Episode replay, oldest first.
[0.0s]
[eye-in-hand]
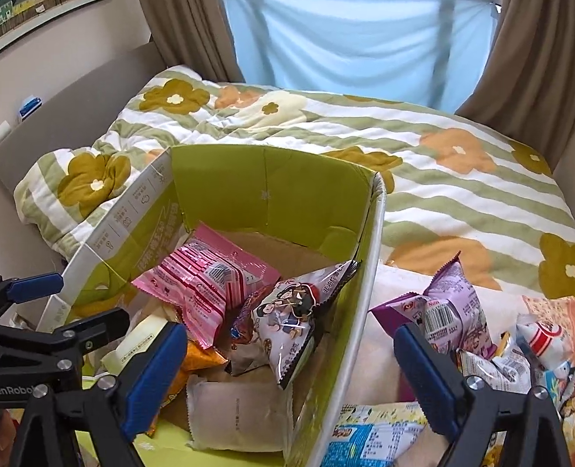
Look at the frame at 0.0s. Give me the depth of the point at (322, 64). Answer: about 122.2 cm
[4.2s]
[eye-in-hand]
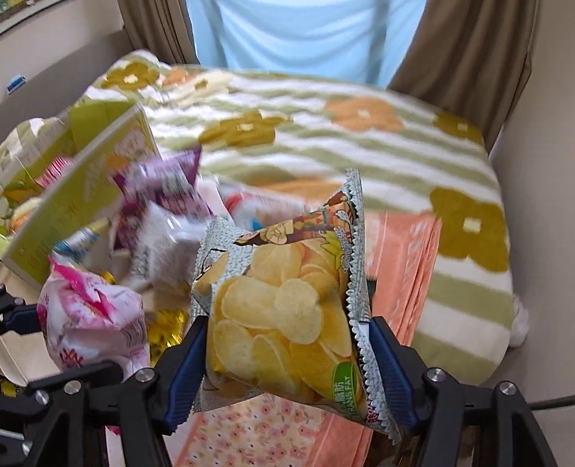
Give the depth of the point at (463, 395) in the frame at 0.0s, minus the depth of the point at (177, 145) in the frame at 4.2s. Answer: -71.4 cm
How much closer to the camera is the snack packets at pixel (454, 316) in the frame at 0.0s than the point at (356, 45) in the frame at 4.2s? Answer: 93.5 cm
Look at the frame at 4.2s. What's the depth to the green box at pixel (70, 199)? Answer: about 25.2 cm
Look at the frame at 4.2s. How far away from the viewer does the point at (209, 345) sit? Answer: about 9.2 cm
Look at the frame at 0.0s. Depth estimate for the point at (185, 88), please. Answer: about 103.3 cm
